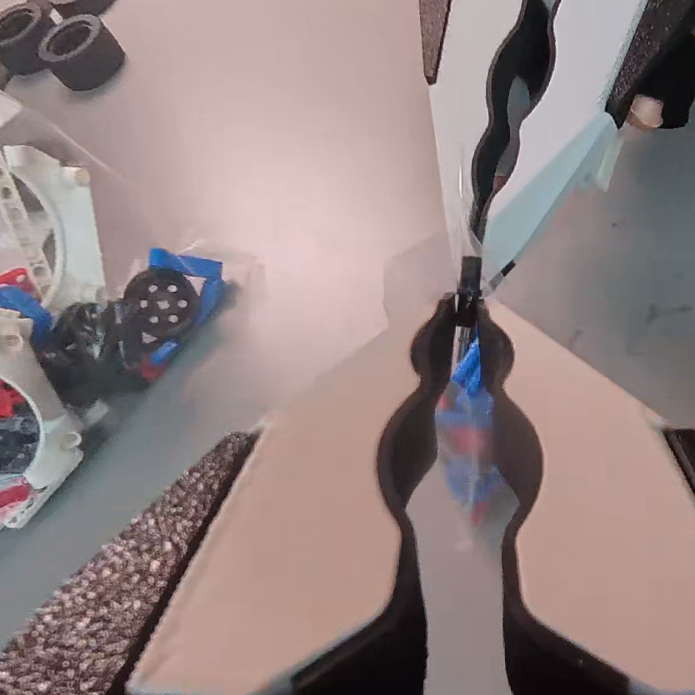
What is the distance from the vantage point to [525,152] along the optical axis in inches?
7.65

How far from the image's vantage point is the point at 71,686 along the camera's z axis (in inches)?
2.72

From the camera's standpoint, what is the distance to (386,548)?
0.255ft

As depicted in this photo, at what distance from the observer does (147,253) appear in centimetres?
37.5

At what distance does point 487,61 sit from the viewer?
204mm

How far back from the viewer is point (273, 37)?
429mm

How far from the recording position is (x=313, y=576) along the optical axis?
0.08 m

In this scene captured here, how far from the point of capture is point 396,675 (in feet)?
0.24
